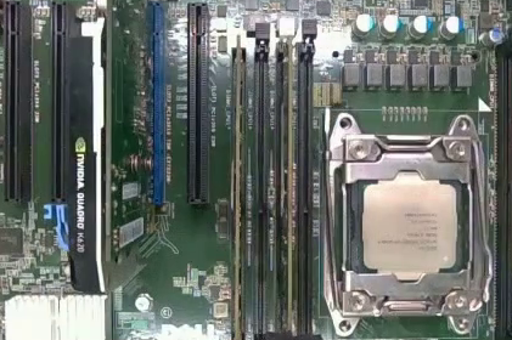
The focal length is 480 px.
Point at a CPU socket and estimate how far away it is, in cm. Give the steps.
Location: (406, 224)
Edge pixels: (323, 223), (486, 220)
Apparent span = √((486 − 323)² + (223 − 220)²) = 163 px
True span ≈ 7.6 cm
Distance from the camera = focal length × true span ÷ apparent span = 480 × 7.6 ÷ 163 = 22.4 cm
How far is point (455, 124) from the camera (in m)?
0.225
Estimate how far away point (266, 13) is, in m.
0.223
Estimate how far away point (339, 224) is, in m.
0.222
